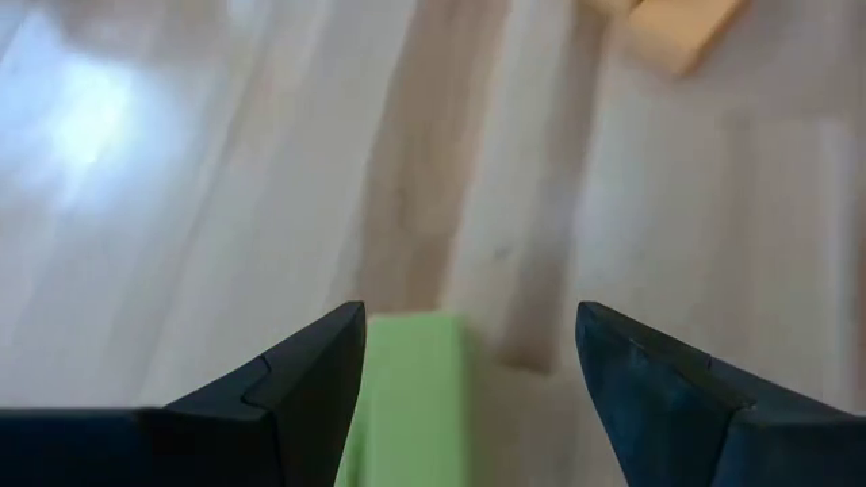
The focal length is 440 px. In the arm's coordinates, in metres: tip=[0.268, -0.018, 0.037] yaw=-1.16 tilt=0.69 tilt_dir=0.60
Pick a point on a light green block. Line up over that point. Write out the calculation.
Light green block: pixel (407, 398)
Going straight down, the gripper lands at: (487, 345)
Error right in the picture: about -0.029 m
Error up in the picture: about -0.018 m
Picture right, in the arm's axes = (cos(yaw), sin(yaw)) = (cos(-1.16), sin(-1.16)) = (0.399, -0.917)
Picture up, in the arm's axes = (-sin(yaw), cos(yaw)) = (0.917, 0.399)
Move = error right * picture right + error up * picture up = -0.029 * (0.399, -0.917) + (-0.018) * (0.917, 0.399) = (-0.028, 0.019) m
Goal = tip + move = (0.268, -0.018) + (-0.028, 0.019) = (0.240, 0.001) m
Distance to move = sqrt((-0.028)^2 + 0.019^2) = 0.034 m
Already lined up (within 0.02 m)? 0.034 >= 0.02, so no
